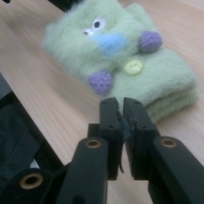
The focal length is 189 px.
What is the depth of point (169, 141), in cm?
6.8
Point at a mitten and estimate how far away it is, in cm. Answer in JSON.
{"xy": [122, 61], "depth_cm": 12.8}
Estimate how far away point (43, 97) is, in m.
0.18
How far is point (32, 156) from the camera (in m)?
0.26
